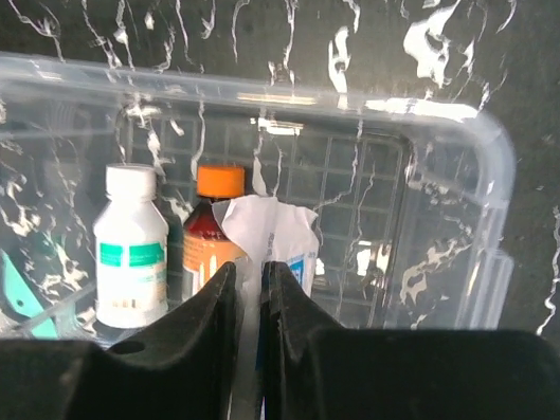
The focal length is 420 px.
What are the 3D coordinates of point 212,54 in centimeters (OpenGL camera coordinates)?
(-4.3, 9.8, -26.5)

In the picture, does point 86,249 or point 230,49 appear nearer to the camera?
point 230,49

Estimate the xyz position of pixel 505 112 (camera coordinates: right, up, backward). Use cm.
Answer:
(13.6, 5.9, -25.3)

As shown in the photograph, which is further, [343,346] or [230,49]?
[230,49]

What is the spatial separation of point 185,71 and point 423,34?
0.486ft

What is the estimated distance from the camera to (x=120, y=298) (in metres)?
0.253

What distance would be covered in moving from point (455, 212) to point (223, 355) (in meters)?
0.209

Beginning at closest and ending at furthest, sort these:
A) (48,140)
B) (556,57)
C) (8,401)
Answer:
(8,401), (556,57), (48,140)

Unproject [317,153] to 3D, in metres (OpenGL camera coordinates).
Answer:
(0.024, 0.036, -0.270)

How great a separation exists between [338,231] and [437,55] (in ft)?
0.403

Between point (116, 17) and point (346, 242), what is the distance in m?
0.209

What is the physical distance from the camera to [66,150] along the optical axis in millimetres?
288

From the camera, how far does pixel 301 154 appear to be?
0.271 metres

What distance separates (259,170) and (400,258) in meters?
0.110

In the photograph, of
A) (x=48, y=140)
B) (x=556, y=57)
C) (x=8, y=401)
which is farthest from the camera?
(x=48, y=140)

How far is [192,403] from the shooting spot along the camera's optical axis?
0.060 meters

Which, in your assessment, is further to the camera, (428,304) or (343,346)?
(428,304)

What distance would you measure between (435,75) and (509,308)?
0.523ft

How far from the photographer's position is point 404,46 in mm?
252

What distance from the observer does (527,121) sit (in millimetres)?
252

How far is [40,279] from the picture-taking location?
31.0 cm

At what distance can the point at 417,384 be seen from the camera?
0.101 feet

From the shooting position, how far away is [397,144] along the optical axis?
263 mm
